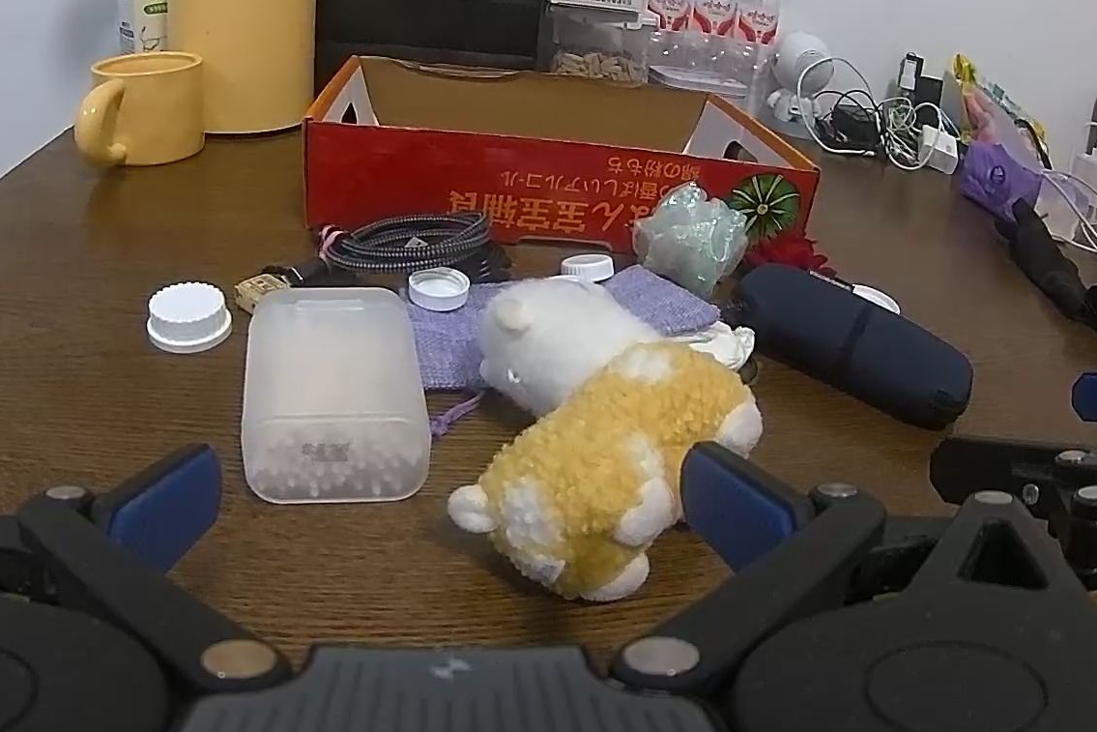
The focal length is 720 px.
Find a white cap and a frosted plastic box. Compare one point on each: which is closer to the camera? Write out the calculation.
White cap: pixel (186, 316), depth ≈ 31.3 cm
Frosted plastic box: pixel (336, 425), depth ≈ 23.0 cm
Comparison: 23.0 < 31.3
Answer: frosted plastic box
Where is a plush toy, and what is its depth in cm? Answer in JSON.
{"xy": [578, 495], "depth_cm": 19.0}
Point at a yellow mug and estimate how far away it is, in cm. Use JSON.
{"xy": [143, 111], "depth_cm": 51.7}
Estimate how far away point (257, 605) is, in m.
0.198
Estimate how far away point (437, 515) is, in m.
0.241
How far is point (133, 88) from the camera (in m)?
0.505
